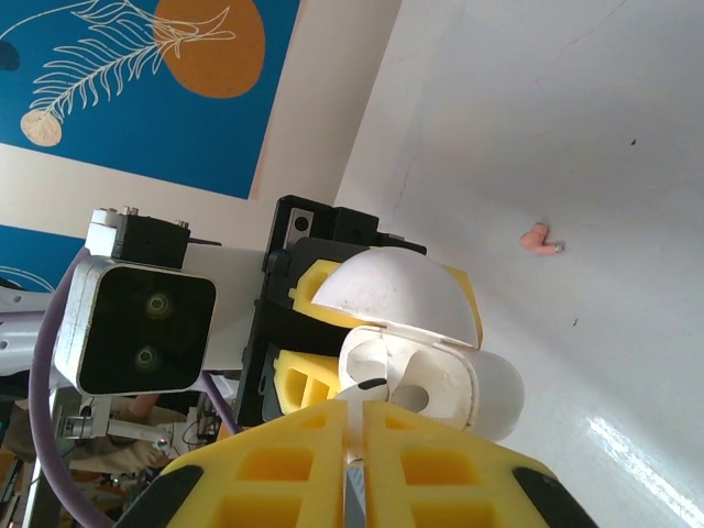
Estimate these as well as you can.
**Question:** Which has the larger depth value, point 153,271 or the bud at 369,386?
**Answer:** The farther one is point 153,271.

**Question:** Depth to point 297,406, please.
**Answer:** That's 13.9 cm.

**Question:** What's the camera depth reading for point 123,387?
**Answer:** 13.7 cm from the camera.

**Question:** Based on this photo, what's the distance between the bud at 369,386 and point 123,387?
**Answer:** My estimate is 8.5 cm.

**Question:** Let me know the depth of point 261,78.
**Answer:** Close to 67.1 cm.

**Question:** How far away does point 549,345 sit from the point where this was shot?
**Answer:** Somewhere near 30.9 cm.

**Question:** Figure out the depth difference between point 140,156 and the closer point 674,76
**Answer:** 39.8 cm farther.

